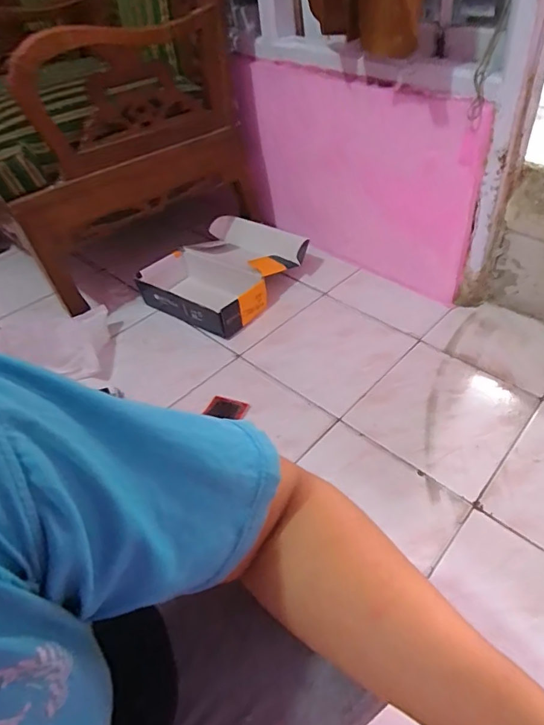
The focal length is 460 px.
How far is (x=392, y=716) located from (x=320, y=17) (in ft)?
4.029

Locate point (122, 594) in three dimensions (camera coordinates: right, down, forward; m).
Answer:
(-0.071, 0.116, 0.252)

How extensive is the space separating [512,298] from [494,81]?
49.0cm

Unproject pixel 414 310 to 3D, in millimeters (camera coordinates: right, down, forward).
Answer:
(377, -137, 1130)

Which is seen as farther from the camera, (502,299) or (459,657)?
(502,299)

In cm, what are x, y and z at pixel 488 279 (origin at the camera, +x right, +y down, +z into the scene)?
(56.0, -21.5, 108.1)

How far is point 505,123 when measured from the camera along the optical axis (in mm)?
808

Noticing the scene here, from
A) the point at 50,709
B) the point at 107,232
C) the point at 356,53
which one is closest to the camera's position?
the point at 50,709

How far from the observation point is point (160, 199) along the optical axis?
122.5cm

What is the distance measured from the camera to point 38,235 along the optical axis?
1.194m

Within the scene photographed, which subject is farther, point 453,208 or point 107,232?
point 107,232

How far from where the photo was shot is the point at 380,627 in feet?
0.911

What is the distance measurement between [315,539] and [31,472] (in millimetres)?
177

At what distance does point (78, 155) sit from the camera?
1.095 metres

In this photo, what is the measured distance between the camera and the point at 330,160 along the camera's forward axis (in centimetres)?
121.6

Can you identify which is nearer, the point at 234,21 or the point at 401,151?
the point at 401,151

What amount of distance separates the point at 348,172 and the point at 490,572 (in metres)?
1.004

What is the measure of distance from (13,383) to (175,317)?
3.465ft

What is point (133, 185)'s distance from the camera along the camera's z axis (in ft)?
3.861

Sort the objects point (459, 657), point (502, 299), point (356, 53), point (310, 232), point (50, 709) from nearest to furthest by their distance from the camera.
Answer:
point (50, 709) < point (459, 657) < point (356, 53) < point (502, 299) < point (310, 232)

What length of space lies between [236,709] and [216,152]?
4.037ft

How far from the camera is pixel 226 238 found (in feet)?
4.585

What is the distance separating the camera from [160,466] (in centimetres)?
25.0
